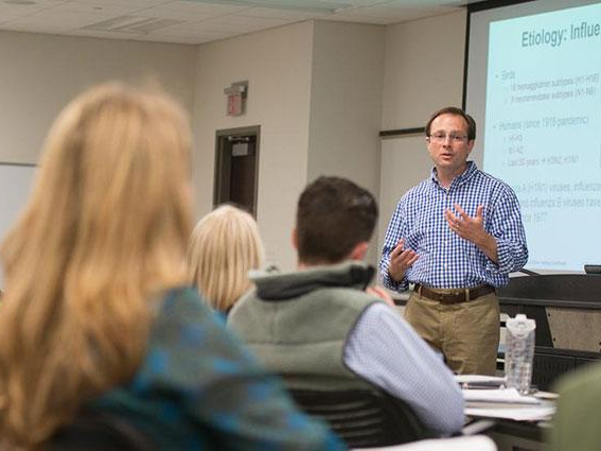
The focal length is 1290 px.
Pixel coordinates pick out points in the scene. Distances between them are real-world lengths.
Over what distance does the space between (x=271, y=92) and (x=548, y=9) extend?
309 centimetres

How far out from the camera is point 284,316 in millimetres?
2587

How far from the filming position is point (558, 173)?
908cm

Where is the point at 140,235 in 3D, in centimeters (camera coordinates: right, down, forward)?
(-17, 1, 138)

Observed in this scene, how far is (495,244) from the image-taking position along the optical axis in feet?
16.2

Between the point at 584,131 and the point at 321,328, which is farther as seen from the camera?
the point at 584,131

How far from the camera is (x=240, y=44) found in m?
12.0

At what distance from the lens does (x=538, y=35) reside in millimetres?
9193

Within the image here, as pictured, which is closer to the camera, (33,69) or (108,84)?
(108,84)

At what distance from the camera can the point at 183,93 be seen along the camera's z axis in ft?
40.5

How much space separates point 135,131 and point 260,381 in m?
0.30

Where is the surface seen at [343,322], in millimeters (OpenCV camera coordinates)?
(86, 191, 2558)

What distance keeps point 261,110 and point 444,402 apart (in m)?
9.10

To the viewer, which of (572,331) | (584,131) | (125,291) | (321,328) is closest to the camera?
(125,291)

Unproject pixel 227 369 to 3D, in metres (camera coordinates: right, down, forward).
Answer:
(-0.08, 0.15, 1.33)

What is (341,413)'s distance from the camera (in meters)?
2.49

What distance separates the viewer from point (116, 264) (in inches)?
53.9

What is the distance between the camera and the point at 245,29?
11521 millimetres

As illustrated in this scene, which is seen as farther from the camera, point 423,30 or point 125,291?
point 423,30

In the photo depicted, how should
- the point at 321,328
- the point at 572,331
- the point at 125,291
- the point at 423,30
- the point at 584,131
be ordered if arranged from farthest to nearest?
the point at 423,30 → the point at 584,131 → the point at 572,331 → the point at 321,328 → the point at 125,291

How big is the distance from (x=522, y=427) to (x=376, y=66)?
8539mm

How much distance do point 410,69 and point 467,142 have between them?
5.78 meters

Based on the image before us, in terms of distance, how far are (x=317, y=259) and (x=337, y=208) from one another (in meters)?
0.12
